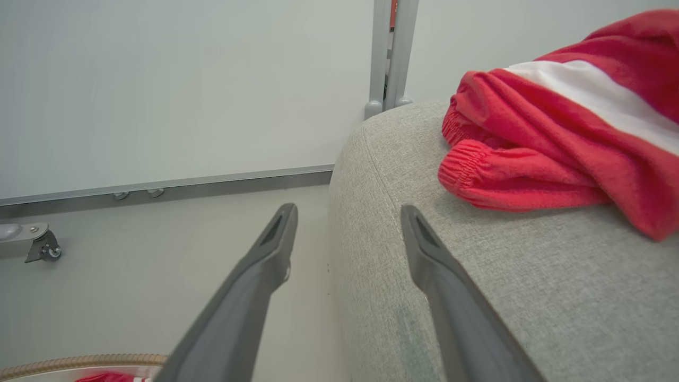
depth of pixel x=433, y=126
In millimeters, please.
245 millimeters.

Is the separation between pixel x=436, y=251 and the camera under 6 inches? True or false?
True.

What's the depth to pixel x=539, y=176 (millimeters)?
139 millimeters.

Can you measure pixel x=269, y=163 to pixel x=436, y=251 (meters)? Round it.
0.58 meters.

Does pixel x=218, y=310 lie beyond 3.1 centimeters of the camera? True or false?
True.

